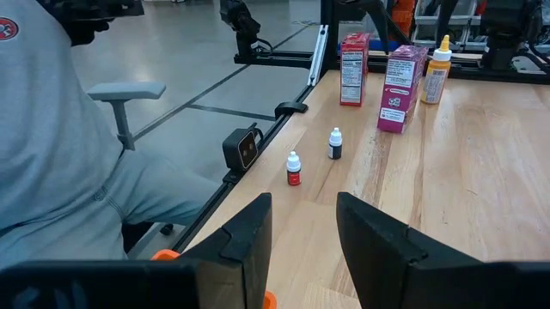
The red carton at 354,69: which way does the yellow squeeze bottle at 440,63 have to move to get there, right or left?
Options: left | right
Answer: left
For the yellow squeeze bottle at 440,63, the stationary target, which direction must the white-capped small bottle at 335,142 be moved horizontally in the image?
Options: left | right
Answer: right
Is the red carton at 354,69 too wide to fit in a gripper that opens to 20 mm?
Options: No | Yes
Answer: Yes
To drag the red carton at 354,69 across to the white-capped small bottle at 335,142, does it go up or down in the image?
Options: up | down
Answer: down
Down or up in the picture: which way must the yellow squeeze bottle at 440,63 go to end up at the white-capped small bottle at 335,142?
Options: up | down
Answer: down
